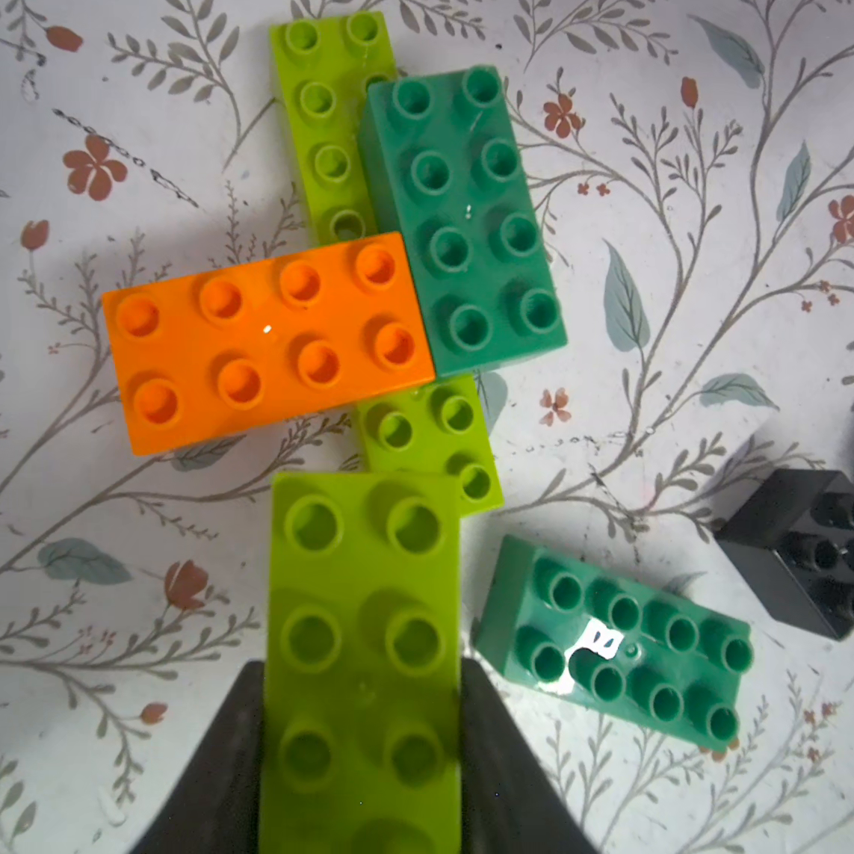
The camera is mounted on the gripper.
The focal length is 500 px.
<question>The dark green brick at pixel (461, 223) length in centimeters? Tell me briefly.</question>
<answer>About 6.8 centimetres, I think.</answer>
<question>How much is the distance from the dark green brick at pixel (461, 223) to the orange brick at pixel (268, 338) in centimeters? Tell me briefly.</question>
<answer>Best guess: 5.3 centimetres.</answer>
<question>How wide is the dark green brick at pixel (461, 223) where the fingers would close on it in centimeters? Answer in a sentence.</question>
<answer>My estimate is 3.3 centimetres.</answer>
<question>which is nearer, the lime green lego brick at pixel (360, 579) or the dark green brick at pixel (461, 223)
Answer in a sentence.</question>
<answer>The lime green lego brick is in front.</answer>
